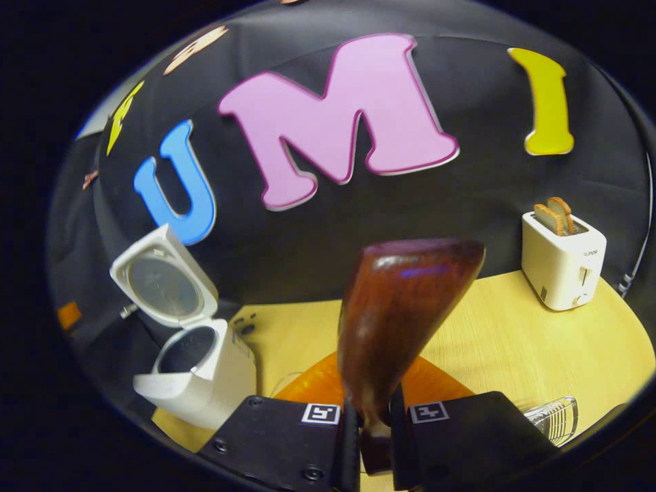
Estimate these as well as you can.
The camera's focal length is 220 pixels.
Query: What is the distance between the camera and the tabletop at pixel (x=507, y=342)? Use a full sentence.
Result: The depth of the tabletop at pixel (x=507, y=342) is 0.249 metres.
Query: What is the distance between the camera and pixel (x=525, y=292)? Use a full sentence.
Result: The depth of pixel (x=525, y=292) is 0.322 metres.
Query: What is the distance between the camera and pixel (x=325, y=240)? Use a full sentence.
Result: The depth of pixel (x=325, y=240) is 0.458 metres.
Query: What is the distance between the camera and pixel (x=301, y=346)? Use a full sentence.
Result: The depth of pixel (x=301, y=346) is 0.483 metres.
